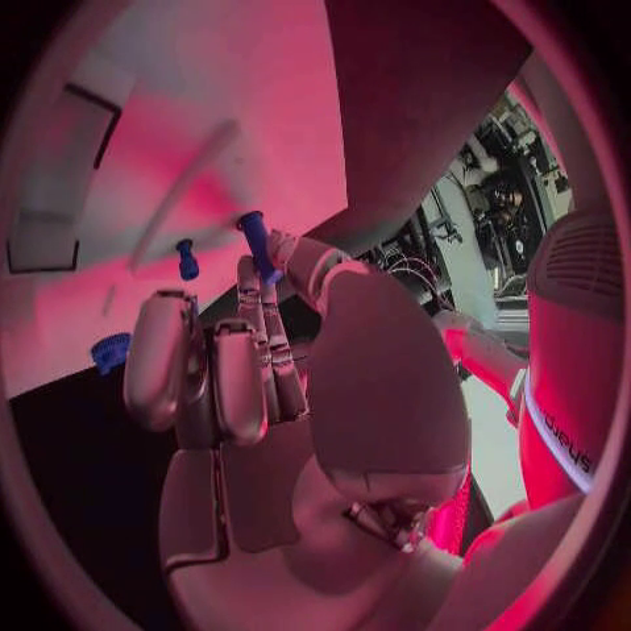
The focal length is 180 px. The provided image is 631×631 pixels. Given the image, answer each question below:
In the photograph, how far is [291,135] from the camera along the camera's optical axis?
3.27 inches

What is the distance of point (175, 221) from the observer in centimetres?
8.2

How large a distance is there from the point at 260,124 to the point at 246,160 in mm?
19

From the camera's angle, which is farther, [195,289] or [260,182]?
[195,289]

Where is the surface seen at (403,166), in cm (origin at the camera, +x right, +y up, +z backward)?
(10.7, 14.4, -17.1)

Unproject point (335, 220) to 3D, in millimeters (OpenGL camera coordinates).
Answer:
(28, 107, -236)

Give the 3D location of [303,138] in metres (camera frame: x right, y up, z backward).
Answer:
(-0.007, 0.088, -0.090)

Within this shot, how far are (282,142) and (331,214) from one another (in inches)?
5.23

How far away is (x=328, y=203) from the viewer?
0.18m

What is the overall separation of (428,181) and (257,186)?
0.29 m

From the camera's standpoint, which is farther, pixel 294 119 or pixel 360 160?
pixel 360 160

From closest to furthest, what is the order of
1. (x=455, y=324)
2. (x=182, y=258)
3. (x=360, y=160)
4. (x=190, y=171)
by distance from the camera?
1. (x=190, y=171)
2. (x=182, y=258)
3. (x=360, y=160)
4. (x=455, y=324)

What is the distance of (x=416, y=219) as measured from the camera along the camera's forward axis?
21.13 inches

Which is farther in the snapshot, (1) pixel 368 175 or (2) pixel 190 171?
(1) pixel 368 175

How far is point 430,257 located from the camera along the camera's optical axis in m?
0.53

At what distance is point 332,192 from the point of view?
0.544ft

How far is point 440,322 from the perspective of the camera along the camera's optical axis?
441 millimetres

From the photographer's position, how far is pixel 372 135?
10.9cm

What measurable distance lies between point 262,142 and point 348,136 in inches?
2.54

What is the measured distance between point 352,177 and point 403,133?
6.1cm

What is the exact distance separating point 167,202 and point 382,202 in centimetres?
27.9

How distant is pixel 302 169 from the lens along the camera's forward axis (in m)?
0.12

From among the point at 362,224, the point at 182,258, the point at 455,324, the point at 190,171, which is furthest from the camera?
the point at 455,324
